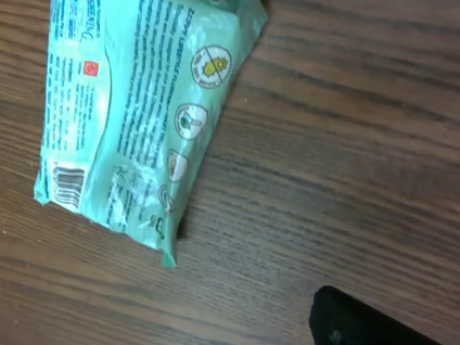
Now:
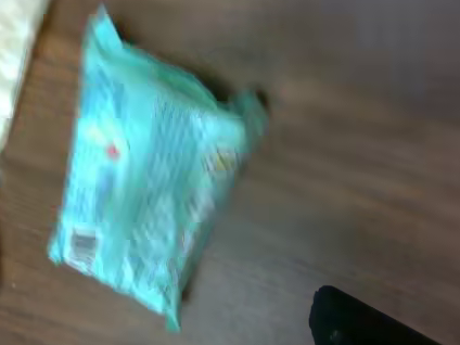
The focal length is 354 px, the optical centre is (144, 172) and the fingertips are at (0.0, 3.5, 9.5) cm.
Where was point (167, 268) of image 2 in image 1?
[158, 197]
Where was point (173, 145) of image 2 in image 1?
[156, 50]
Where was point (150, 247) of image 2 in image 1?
[138, 175]
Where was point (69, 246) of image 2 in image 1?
[53, 183]
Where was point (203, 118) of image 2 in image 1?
[190, 12]
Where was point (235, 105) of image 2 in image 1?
out of view
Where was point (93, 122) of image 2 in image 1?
[65, 30]
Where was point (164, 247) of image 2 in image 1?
[153, 174]
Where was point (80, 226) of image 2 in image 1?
[62, 158]
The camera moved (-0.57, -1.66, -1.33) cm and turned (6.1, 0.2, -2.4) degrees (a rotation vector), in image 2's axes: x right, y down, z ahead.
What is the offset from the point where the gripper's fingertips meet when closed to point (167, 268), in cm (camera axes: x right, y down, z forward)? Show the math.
Same point in image 1: (158, 197)
Lens distortion: small
Corrected for the turn = (158, 197) rotated by (-6.1, -0.2, 2.4) degrees = (155, 236)
Shift in y = 236 − 268 = -32 px
Pixels from centre = 236 − 172 = 64 px
Depth = (focal length × move down − pixels from centre × move ahead) ÷ shift = (354 × (-1.66) − 64 × (-1.33)) ÷ (-32) = (-587.64 − (-85.12)) ÷ (-32) = -502.52 ÷ (-32) = 15.7 cm
Right of the camera = (x − centre x) × depth ÷ focal length = (167 − 144) × 15.7 ÷ 354 = 1.0 cm
Down from the camera = (y − centre y) × depth ÷ focal length = (268 − 172) × 15.7 ÷ 354 = 4.3 cm
Offset = (right, down, depth) − fingertips = (1.0, 4.3, 15.7) − (0.0, 3.5, 9.5) = (1.0, 0.8, 6.2) cm
Is that point where the fingertips would close? no
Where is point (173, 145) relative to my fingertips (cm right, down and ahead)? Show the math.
Same point in image 1: (156, 50)
Lens distortion: small
Corrected for the turn = (156, 50) rotated by (-6.1, -0.2, 2.4) degrees = (159, 91)
Shift in y = 91 − 145 = -54 px
Pixels from centre = 91 − 172 = -81 px
Depth = (focal length × move down − pixels from centre × move ahead) ÷ shift = (354 × (-1.66) − (-81) × (-1.33)) ÷ (-54) = (-587.64 − 107.73) ÷ (-54) = -695.37 ÷ (-54) = 12.9 cm
Right of the camera = (x − centre x) × depth ÷ focal length = (173 − 144) × 12.9 ÷ 354 = 1.1 cm
Down from the camera = (y − centre y) × depth ÷ focal length = (145 − 172) × 12.9 ÷ 354 = -1.0 cm
Offset = (right, down, depth) − fingertips = (1.1, -1.0, 12.9) − (0.0, 3.5, 9.5) = (1.1, -4.5, 3.4) cm
Is that point where the fingertips would close? no
